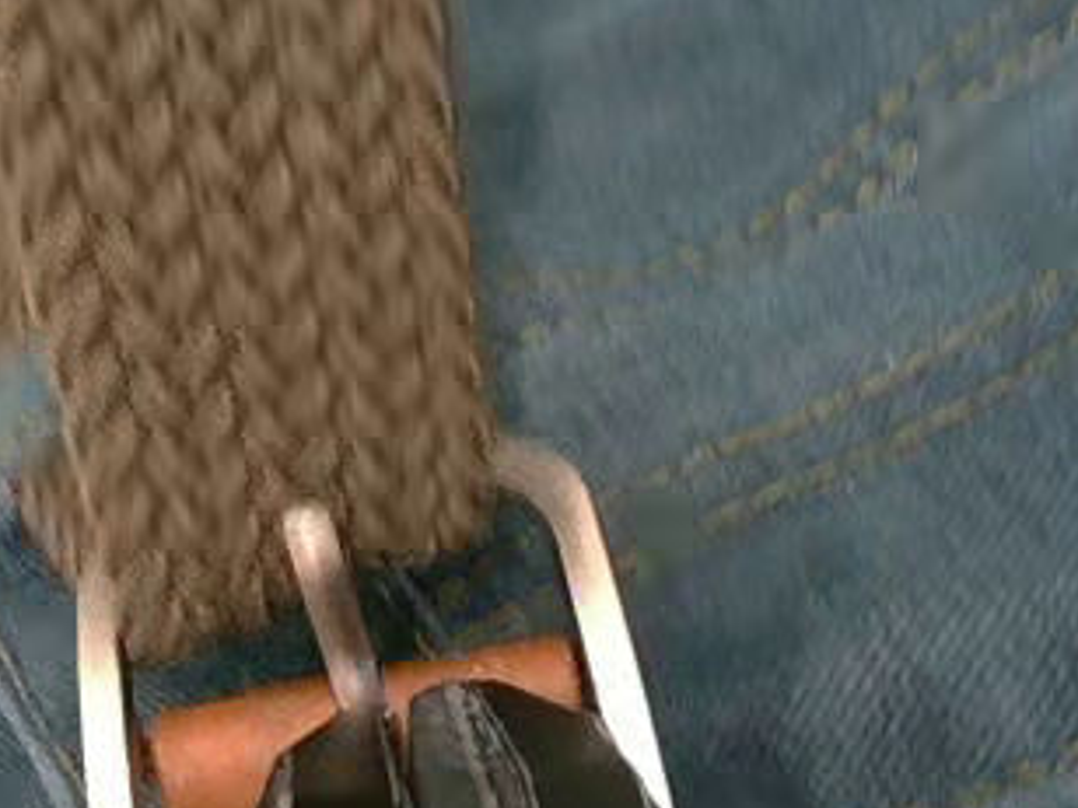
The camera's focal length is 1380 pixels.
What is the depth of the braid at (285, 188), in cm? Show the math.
Real span ~ 3.1 cm
Edge pixels: (7, 216), (460, 171)
Span in the image = sqrt((460 - 7)**2 + (216 - 171)**2) = 455 px
Distance from the camera = focal length * real span / span in the image = 1380 * 3.1 / 455 = 9.4 cm
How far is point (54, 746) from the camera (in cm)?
11.4
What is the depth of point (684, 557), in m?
0.108
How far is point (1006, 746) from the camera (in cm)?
8.9
